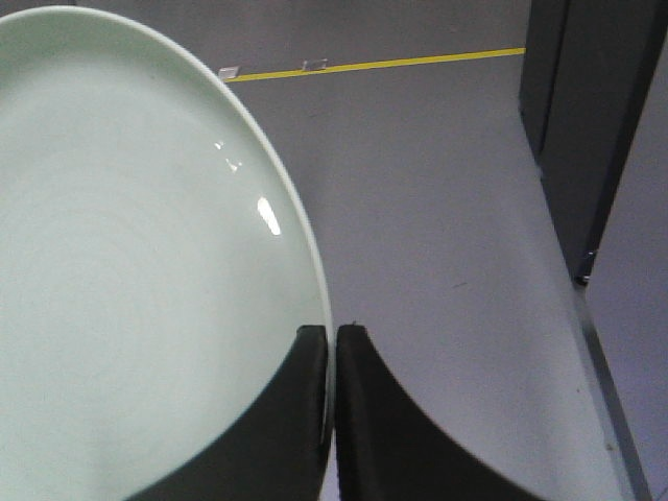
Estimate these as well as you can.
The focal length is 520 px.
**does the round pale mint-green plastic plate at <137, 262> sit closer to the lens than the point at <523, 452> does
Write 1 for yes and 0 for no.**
1

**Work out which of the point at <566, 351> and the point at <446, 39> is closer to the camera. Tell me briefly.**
The point at <566, 351> is closer to the camera.

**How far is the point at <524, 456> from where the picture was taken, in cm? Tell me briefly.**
It's 106.0 centimetres away.

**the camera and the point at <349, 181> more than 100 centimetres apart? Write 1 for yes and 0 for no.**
1

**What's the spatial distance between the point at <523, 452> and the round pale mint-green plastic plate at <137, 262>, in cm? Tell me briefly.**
It comes to 109.2 centimetres.

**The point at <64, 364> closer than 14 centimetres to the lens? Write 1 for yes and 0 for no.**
0

